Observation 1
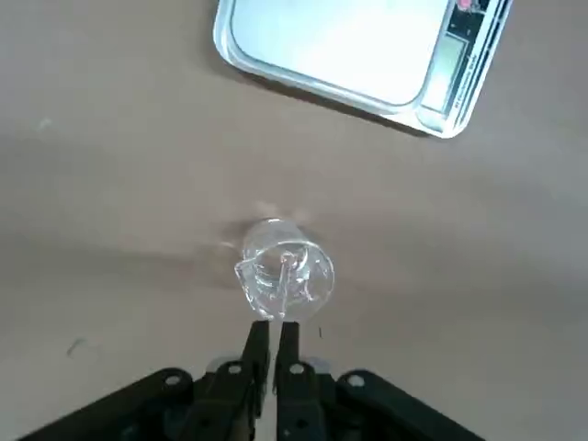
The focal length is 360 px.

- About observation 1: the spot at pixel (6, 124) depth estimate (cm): 24
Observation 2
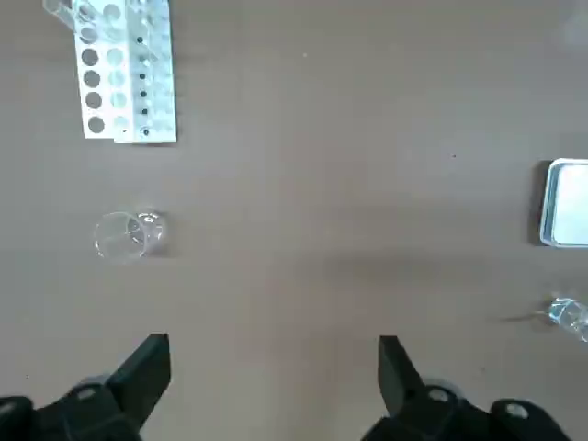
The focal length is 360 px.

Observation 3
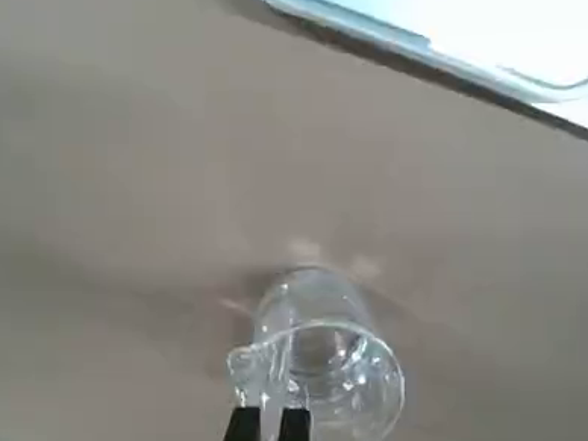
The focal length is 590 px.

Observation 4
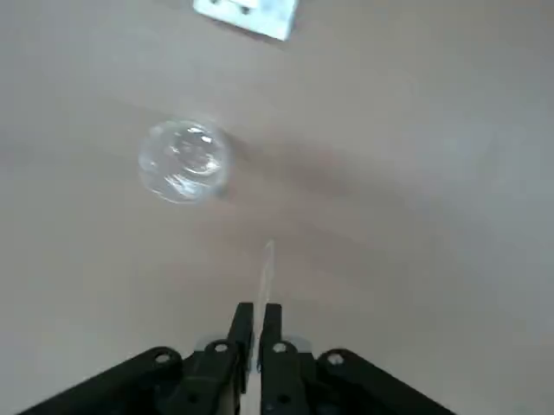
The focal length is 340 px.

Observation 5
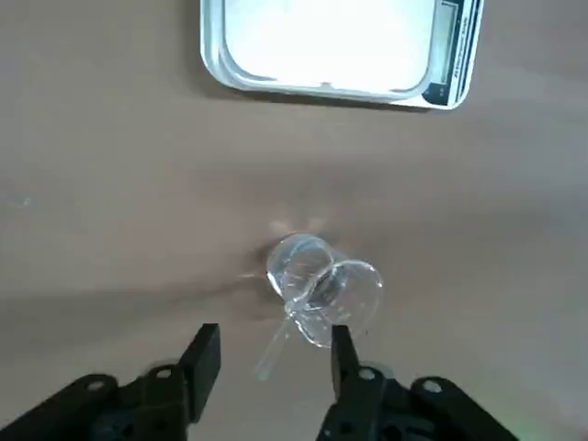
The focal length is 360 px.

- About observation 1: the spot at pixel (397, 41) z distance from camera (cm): 24
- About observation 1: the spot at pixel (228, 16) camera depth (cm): 22
